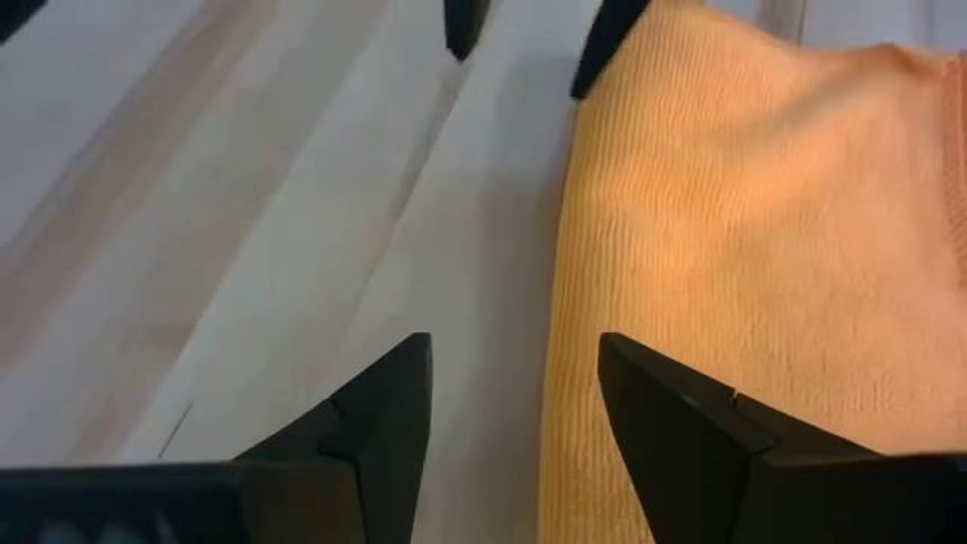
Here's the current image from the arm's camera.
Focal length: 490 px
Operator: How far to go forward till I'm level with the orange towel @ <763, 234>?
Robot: 0.058 m
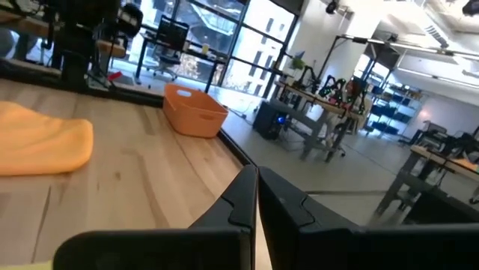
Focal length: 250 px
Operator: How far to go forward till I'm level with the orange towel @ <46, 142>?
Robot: 0.256 m
